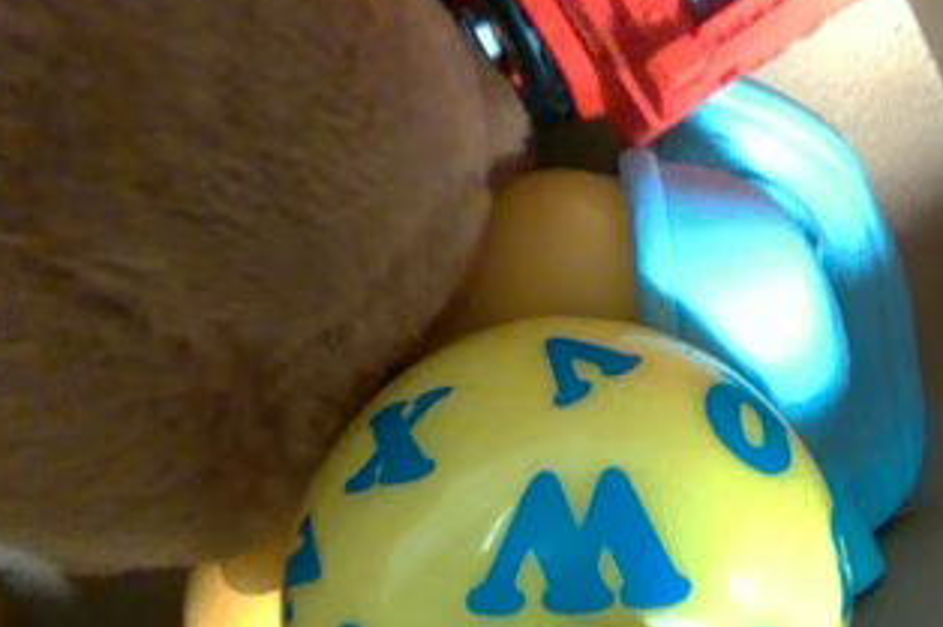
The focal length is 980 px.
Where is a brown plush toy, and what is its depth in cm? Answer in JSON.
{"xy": [76, 133], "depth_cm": 7.9}
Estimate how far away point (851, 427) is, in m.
0.148
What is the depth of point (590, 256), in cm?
12.2
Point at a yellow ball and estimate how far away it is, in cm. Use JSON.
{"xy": [569, 505], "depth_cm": 9.2}
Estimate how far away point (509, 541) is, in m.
0.092
